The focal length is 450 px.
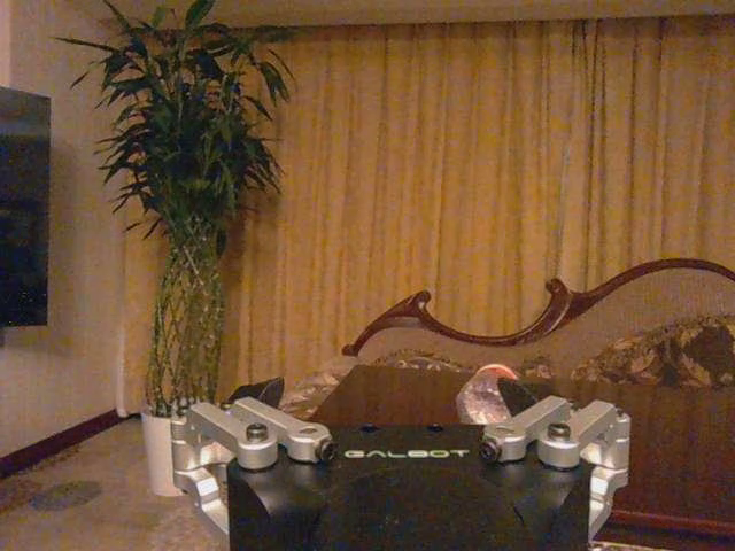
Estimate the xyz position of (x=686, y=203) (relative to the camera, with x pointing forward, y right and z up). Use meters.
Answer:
(2.329, 1.646, 0.403)

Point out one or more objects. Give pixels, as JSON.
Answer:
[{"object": "bottle", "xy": [488, 395]}]

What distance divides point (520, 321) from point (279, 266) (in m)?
1.372

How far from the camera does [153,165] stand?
6.043ft

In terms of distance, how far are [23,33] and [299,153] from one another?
4.353ft

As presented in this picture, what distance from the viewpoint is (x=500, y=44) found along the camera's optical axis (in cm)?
243.0

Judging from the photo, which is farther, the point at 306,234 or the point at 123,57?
the point at 306,234

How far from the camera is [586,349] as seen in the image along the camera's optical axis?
1.796m

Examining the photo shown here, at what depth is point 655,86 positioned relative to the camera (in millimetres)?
2341

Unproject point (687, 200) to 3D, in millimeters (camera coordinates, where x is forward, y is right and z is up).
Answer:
(2327, 1651, 420)

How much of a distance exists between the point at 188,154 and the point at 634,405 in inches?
70.57

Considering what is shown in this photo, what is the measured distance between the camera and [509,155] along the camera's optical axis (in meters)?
2.421

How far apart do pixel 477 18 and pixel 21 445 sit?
3.078 meters

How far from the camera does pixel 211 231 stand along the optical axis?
200.4 centimetres

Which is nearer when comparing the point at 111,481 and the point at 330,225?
the point at 111,481

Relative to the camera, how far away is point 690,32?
2323mm

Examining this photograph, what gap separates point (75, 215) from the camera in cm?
233.3
